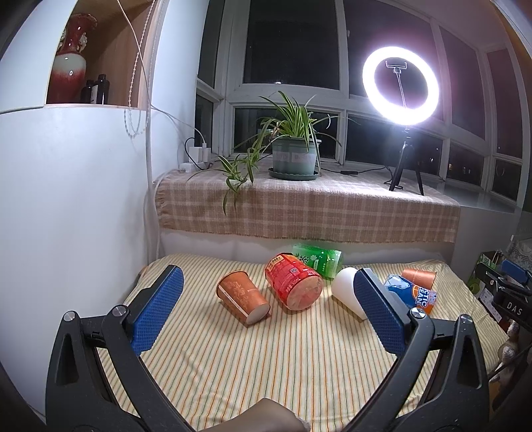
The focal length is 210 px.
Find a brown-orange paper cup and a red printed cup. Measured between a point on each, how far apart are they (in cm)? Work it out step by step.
Brown-orange paper cup: pixel (243, 296), depth ≈ 32.2 cm
Red printed cup: pixel (294, 286), depth ≈ 32.9 cm
Offset across the image ≈ 8.9 cm
Depth offset = 32.9 - 32.2 = 0.7 cm
Distance = √(offset across the image² + depth offset²) = √(8.9² + 0.7²) = 8.9 cm
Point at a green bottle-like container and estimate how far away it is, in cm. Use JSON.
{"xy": [318, 261], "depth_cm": 45.0}
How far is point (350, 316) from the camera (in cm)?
33.7
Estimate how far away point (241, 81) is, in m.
1.053
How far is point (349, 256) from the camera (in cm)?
52.6
